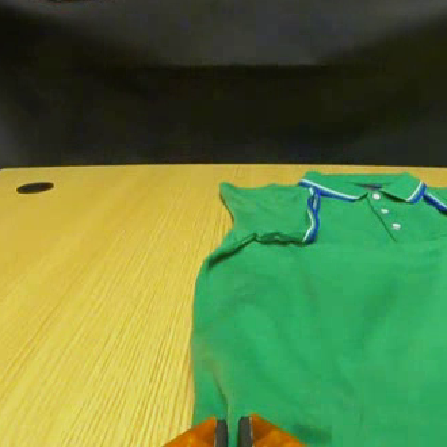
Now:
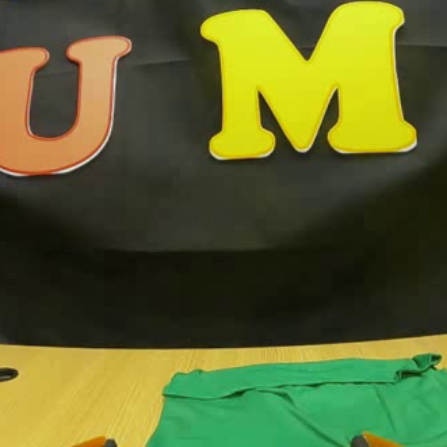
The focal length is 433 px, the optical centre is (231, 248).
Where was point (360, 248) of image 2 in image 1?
[410, 74]
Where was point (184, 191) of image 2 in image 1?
[232, 11]
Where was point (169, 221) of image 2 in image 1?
[218, 36]
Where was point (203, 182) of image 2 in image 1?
[252, 3]
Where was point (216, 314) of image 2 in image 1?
[260, 133]
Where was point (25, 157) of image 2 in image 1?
out of view
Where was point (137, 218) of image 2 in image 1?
[184, 34]
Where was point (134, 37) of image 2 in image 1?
out of view
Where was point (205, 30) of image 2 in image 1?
out of view
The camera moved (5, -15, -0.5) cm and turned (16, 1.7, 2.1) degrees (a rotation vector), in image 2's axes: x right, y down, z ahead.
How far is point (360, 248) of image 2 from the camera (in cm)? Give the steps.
Same point in image 1: (410, 74)
Lens distortion: too large to triangulate
Depth ≈ 70.0 cm
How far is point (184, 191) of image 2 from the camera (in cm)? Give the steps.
Same point in image 1: (232, 11)
Lens distortion: too large to triangulate
Depth ≈ 70.9 cm
